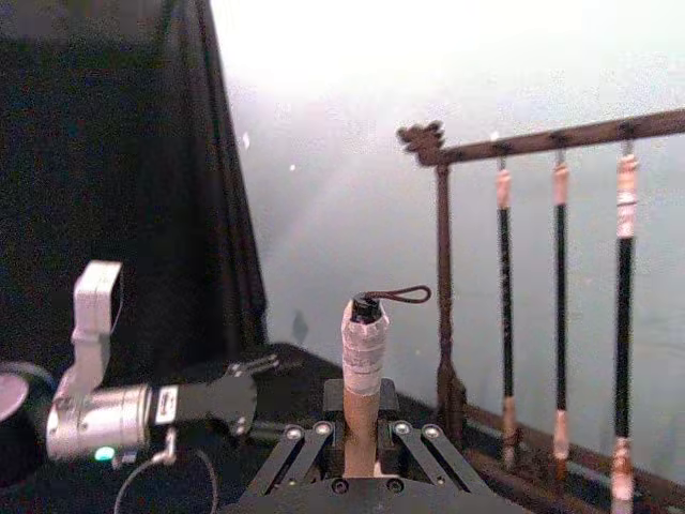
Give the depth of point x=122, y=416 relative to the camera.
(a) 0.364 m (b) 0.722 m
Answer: (a) 0.364 m
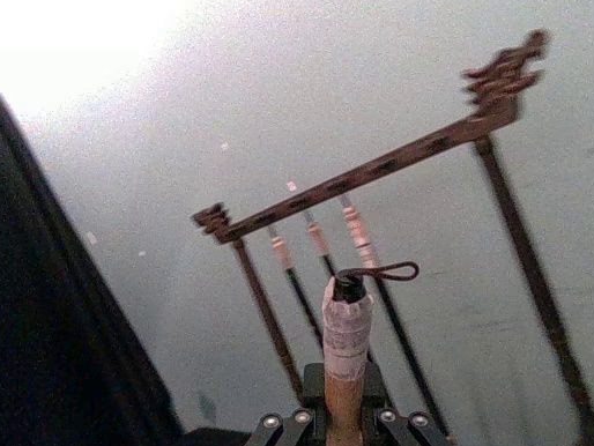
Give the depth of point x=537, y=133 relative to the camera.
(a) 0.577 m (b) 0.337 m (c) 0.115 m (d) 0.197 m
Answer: (b) 0.337 m
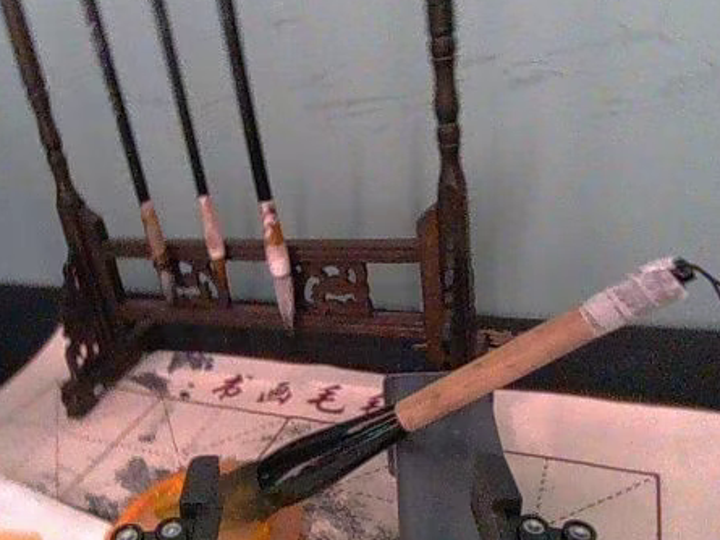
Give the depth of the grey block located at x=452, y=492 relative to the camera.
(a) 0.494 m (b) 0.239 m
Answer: (b) 0.239 m
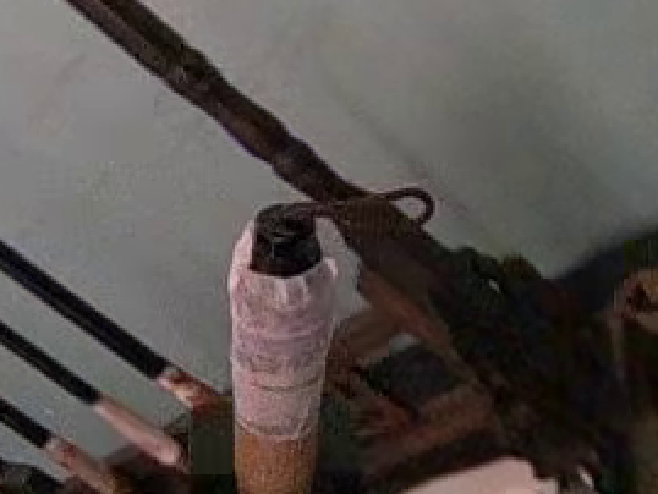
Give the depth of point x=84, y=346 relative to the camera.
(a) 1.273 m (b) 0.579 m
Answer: (b) 0.579 m
